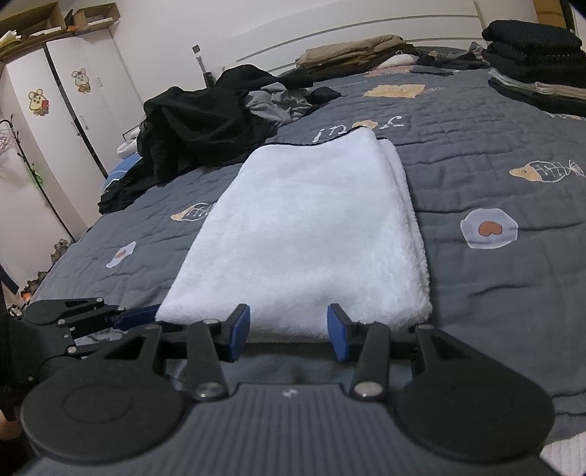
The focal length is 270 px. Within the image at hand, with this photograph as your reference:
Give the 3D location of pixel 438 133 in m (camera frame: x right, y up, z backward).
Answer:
(0.268, 0.201, -0.406)

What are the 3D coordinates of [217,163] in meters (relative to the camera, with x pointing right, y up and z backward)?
(-0.168, 0.192, -0.601)

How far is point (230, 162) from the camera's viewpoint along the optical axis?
0.578 m

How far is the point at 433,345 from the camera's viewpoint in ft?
0.234

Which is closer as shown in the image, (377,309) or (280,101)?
(377,309)

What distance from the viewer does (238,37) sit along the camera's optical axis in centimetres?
149.6

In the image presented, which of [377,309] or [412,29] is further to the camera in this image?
[412,29]

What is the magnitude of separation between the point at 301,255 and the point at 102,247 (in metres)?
0.529

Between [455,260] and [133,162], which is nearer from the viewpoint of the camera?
[455,260]

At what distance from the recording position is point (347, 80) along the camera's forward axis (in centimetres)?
110.9

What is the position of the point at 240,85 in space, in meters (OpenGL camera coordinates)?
(-0.154, 0.502, -0.743)

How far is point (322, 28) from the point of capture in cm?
131.1

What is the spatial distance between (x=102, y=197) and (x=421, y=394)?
968mm

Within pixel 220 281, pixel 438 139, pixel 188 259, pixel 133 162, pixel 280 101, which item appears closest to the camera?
pixel 220 281

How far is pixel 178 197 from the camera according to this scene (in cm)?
55.0

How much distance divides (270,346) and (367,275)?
0.319 ft

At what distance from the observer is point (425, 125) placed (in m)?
0.449

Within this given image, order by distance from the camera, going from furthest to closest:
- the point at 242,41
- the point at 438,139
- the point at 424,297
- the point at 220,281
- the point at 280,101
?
the point at 242,41, the point at 280,101, the point at 438,139, the point at 220,281, the point at 424,297

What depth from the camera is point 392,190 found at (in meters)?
0.228

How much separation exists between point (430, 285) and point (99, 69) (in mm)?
2730

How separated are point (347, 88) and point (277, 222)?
37.78 inches

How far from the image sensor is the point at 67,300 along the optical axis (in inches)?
7.43

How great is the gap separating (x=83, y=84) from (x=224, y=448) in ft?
8.436
